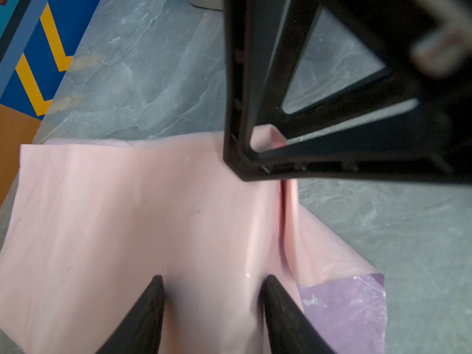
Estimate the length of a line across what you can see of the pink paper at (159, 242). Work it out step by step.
True size ≈ 25.2 cm
Edge pixels: (4, 242), (345, 242)
Size in pixels = 345 − 4 = 341 px
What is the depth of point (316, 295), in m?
0.13
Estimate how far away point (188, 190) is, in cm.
9.9
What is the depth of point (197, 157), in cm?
10.0
